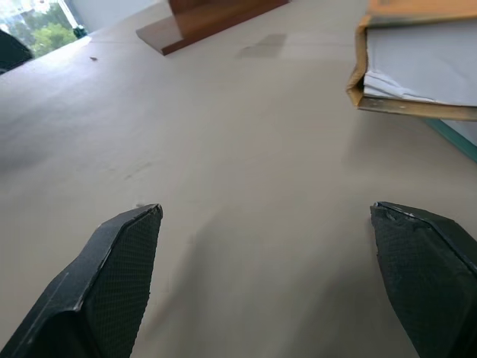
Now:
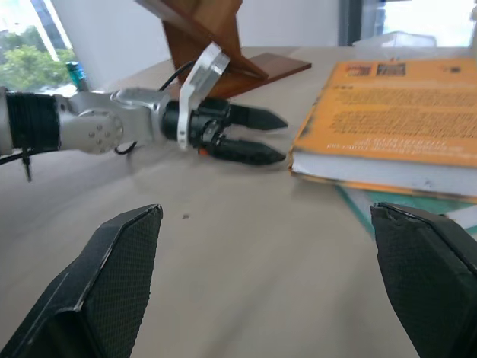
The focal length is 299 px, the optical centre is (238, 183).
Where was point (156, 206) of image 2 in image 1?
on the gripper
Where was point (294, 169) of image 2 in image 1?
[368, 87]
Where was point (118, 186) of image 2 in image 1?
[56, 158]
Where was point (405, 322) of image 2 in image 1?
on the gripper
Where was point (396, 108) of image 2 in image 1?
out of view
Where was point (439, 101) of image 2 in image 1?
out of view
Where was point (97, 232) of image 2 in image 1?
on the gripper
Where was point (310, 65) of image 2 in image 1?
out of view
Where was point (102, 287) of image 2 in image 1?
on the gripper
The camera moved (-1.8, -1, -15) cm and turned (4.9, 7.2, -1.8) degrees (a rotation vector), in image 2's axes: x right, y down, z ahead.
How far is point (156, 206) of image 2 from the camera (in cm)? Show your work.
Match in image 1: it moves with the camera, so can't triangulate
Depth ≈ 9.9 cm
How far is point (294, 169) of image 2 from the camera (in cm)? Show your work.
Match in image 1: (368, 87)
Lens distortion: small
Without the rotation = (368, 87) rotated by (-4.9, -7.2, 1.8) degrees = (325, 121)
Shift in y = 121 - 169 = -48 px
Pixels from centre = 121 - 183 = -62 px
Depth = (focal length * move down - pixels from centre * move ahead) / shift = (299 * (-1) - (-62) * (-15)) / (-48) = (-299 - 930) / (-48) = -1229 / (-48) = 25.6 cm
